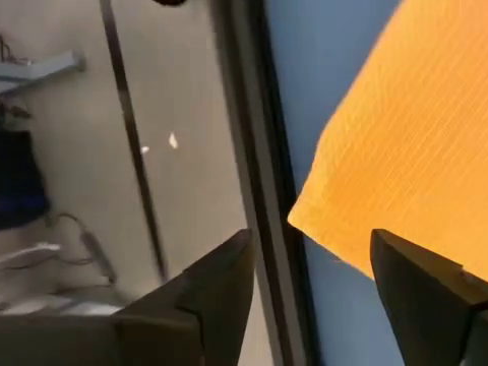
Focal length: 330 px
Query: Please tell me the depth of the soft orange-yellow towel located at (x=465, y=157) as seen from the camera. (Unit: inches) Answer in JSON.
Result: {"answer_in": 5}
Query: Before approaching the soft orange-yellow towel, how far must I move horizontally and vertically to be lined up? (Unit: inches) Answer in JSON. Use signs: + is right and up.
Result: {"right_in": 2, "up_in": 1}
